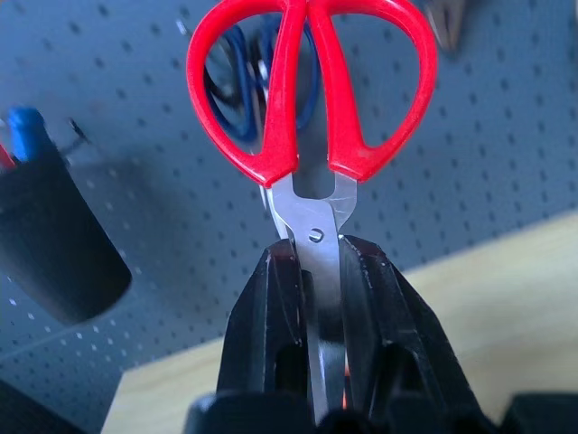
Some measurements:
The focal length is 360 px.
what depth is pixel (162,258) at about 34.7 cm
Pixel (335,305) is how far from the camera? about 9.4 cm
Taking pixel (415,382) as the reference, how far behind it is pixel (351,295) in depth? about 2.3 cm
For this image, determine the depth of pixel (505,268). about 32.3 cm
Depth of pixel (288,209) from the viewer? about 10.4 cm
Depth of pixel (244,346) from the viewer? about 6.6 cm
How far do you reckon pixel (288,209) is from pixel (244,346)? about 4.7 cm
